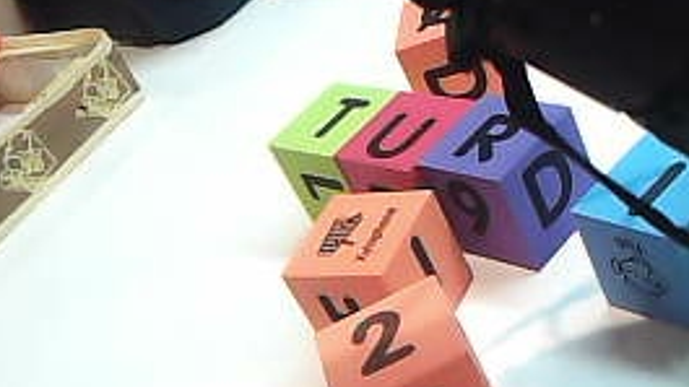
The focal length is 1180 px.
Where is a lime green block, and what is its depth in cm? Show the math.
Location: (308, 144)
Edge pixels: (289, 182), (389, 91)
Size in pixels = sqrt((389 - 289)**2 + (182 - 91)**2) = 135 px
True size ~ 6.6 cm
Distance = focal length * true size / size in pixels = 1180 * 6.6 / 135 = 57.7 cm
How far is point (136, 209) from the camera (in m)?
0.681
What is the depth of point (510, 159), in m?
0.477
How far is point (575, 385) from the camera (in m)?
0.441
